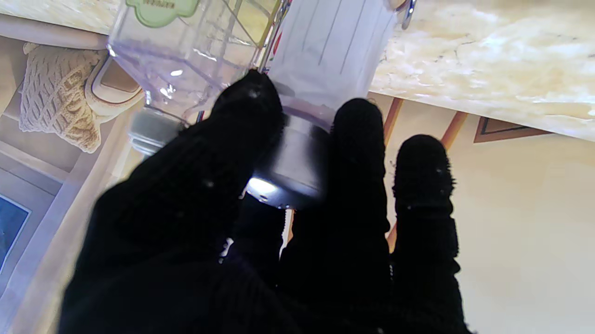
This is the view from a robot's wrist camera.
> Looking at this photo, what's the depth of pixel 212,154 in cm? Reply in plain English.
It's about 6.5 centimetres away.
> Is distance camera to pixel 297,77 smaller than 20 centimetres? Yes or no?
Yes.
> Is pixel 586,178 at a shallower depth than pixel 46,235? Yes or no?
Yes.
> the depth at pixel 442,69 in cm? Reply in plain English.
Roughly 20.8 centimetres from the viewpoint.
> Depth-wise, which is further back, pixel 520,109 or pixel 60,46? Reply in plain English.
Pixel 60,46 is deeper.
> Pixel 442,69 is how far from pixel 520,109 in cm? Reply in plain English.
About 8.5 centimetres apart.
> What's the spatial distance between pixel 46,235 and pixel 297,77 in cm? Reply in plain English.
It's about 44.6 centimetres.
